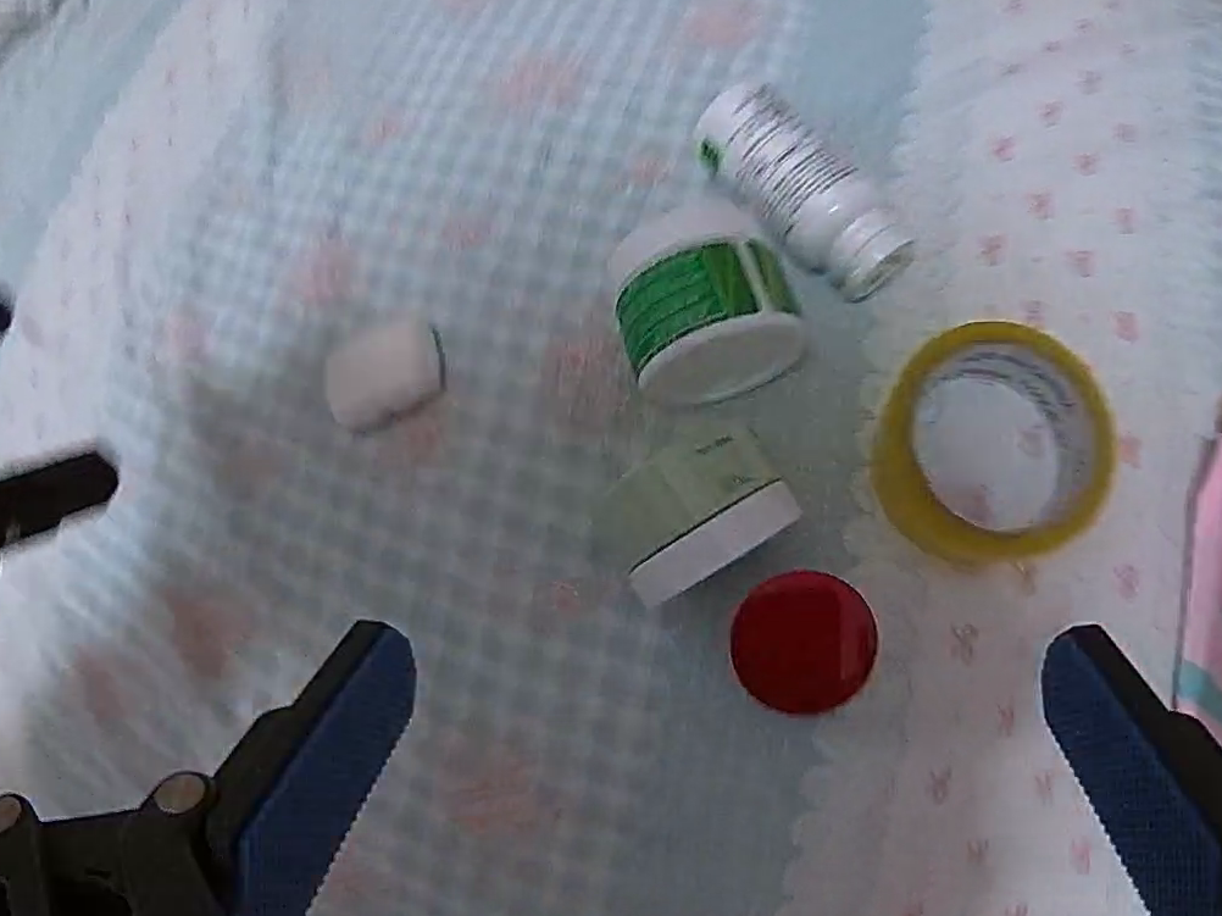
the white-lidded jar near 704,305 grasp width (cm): 6
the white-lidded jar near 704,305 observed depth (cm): 26
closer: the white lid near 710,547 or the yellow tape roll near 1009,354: white lid
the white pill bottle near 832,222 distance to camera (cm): 29
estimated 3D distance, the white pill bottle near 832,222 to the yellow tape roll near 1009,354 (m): 0.09
